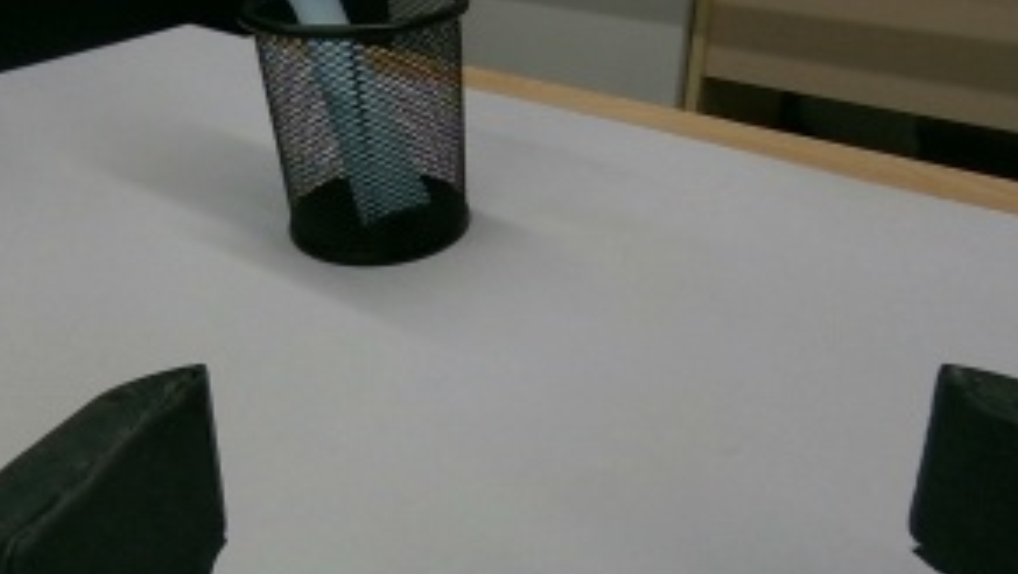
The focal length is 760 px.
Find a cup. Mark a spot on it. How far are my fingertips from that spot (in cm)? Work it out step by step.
Where the fingertips would meet: at (559, 389), depth ~ 11.2 cm
Cup: at (362, 120), depth ~ 28.6 cm
Ahead = object depth - fingertip depth = 28.6 - 11.2 = 17.4 cm
Right of the fingertips ~ -6.0 cm
Down from the fingertips ~ -9.1 cm
Straight-line distance = sqrt(ahead**2 + right**2 + down**2) = sqrt(17.4**2 + (-6.0)**2 + (-9.1)**2) = 20.5 cm
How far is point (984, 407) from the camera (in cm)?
8.1
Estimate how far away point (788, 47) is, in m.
1.373
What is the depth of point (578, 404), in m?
0.249
